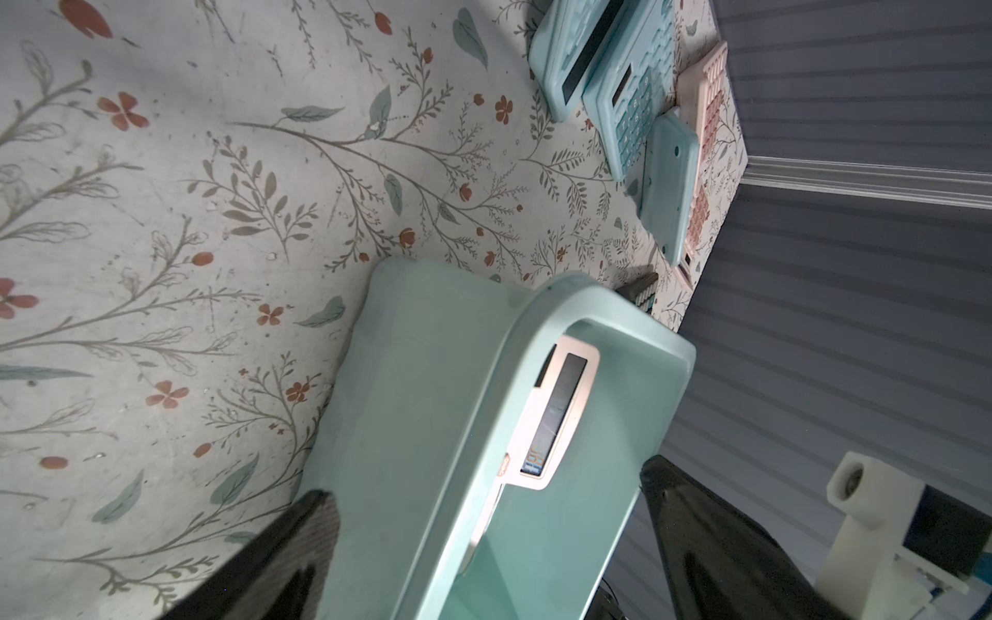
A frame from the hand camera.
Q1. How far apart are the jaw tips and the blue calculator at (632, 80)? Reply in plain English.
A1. Around 31.9 centimeters to the blue calculator at (632, 80).

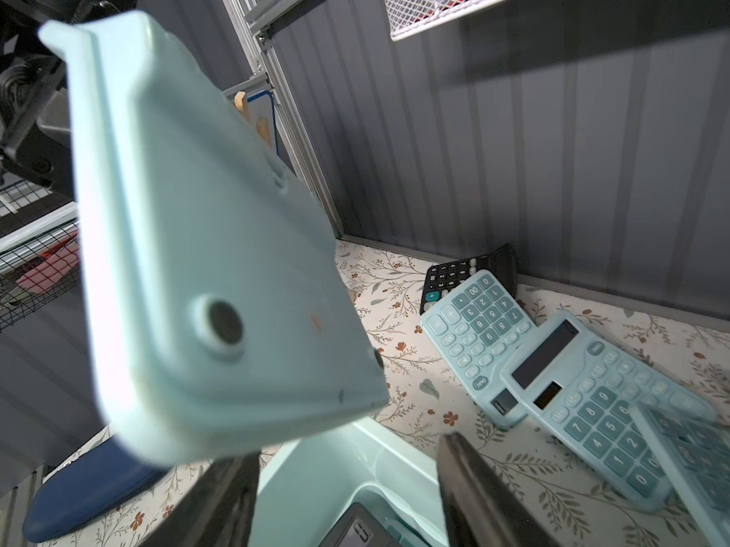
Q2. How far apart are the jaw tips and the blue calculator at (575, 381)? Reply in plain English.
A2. Around 32.8 centimeters to the blue calculator at (575, 381).

